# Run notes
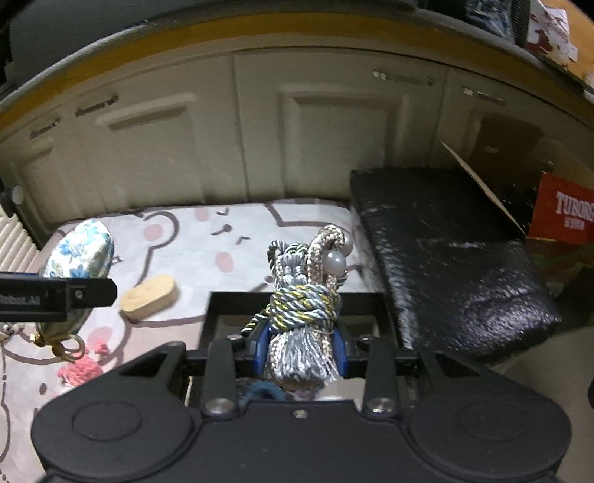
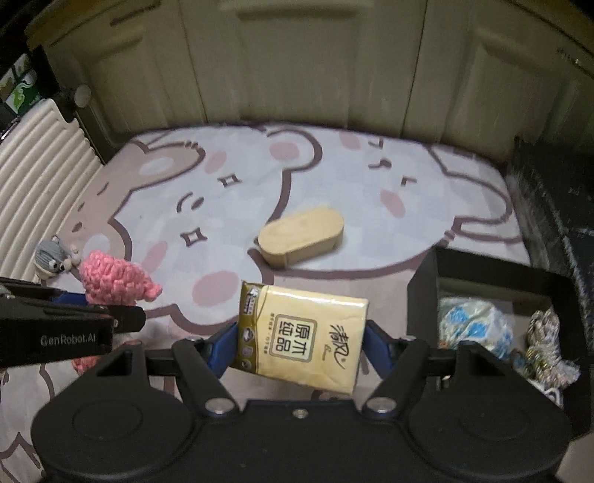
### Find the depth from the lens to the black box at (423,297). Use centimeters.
22.1 centimeters

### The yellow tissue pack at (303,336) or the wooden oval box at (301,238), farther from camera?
The wooden oval box

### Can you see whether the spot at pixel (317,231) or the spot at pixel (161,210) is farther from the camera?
The spot at pixel (161,210)

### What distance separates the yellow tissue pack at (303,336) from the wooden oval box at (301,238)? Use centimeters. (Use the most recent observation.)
16.4 centimeters

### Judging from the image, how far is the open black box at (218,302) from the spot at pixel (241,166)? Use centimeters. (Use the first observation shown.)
28.0 centimeters

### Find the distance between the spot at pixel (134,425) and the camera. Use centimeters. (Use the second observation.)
4.3 centimeters

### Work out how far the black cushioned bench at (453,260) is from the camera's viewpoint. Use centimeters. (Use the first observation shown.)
31.1 centimeters

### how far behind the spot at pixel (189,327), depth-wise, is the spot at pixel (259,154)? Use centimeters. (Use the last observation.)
12.6 centimeters

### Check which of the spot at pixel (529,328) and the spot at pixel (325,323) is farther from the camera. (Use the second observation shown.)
The spot at pixel (529,328)

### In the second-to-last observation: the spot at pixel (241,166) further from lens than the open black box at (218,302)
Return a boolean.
True

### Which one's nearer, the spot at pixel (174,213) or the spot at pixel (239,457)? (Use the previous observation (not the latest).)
The spot at pixel (239,457)

